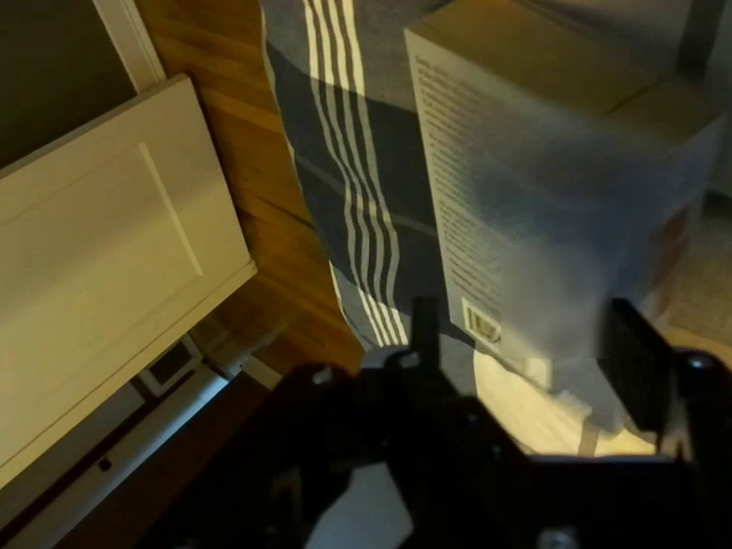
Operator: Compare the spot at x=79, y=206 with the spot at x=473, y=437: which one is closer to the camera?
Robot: The spot at x=473, y=437
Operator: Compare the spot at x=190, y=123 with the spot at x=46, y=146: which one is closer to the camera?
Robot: The spot at x=46, y=146
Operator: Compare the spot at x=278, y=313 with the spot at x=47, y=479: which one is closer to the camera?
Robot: The spot at x=278, y=313
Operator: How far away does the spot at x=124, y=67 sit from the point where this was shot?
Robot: 1.7 metres
